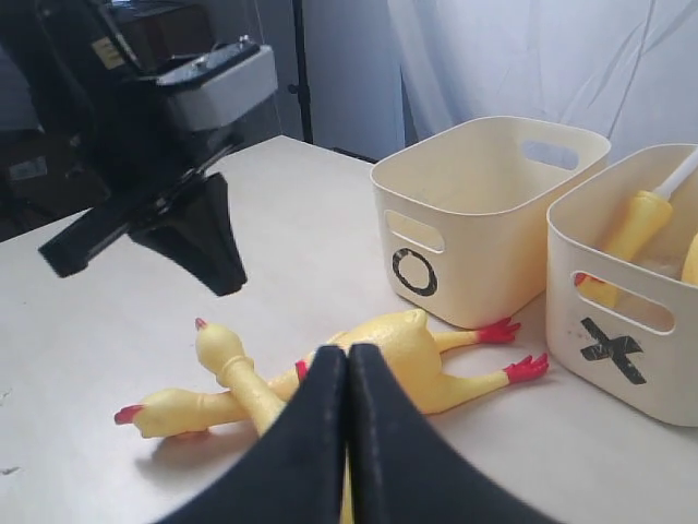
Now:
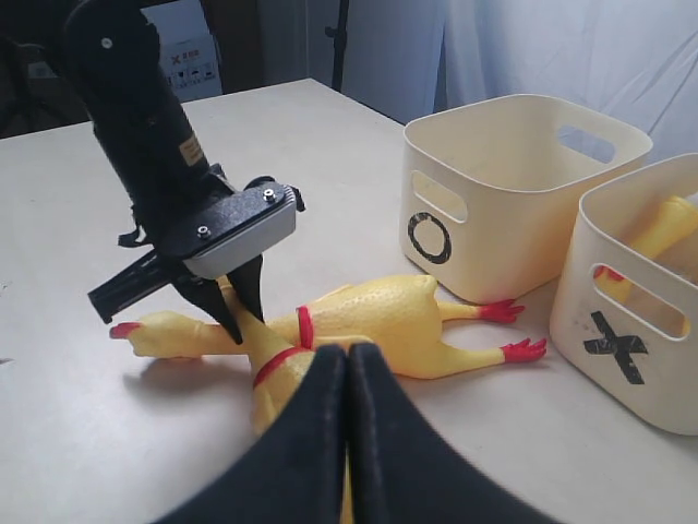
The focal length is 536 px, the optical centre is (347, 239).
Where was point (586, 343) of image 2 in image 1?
[583, 351]
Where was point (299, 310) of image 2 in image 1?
[297, 365]
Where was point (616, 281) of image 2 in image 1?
[597, 285]
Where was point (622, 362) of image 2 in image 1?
[620, 365]
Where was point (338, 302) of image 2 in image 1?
hidden
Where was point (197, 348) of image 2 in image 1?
[203, 420]
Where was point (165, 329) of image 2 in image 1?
[166, 409]
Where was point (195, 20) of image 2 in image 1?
hidden
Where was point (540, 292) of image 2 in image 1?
[532, 306]
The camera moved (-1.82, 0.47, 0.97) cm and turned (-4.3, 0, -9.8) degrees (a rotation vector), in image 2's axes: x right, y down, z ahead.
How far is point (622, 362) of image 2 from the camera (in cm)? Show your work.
Match in image 1: (620, 365)
Lens distortion: small
Without the rotation = (620, 365) rotated by (4.3, 0, 9.8) degrees = (594, 367)
Disparity in x = 594 − 622 = -28 px
Pixels from centre = 594 − 347 = 247 px
Depth = (focal length × move right − pixels from centre × move ahead) ÷ disparity = (536 × (-1.82) − 247 × 0.97) ÷ (-28) = (-975.52 − 239.59) ÷ (-28) = -1215.11 ÷ (-28) = 43.4 cm
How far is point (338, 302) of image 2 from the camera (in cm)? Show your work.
Match in image 1: hidden, so can't triangulate
Estimated depth ≈ 46.1 cm
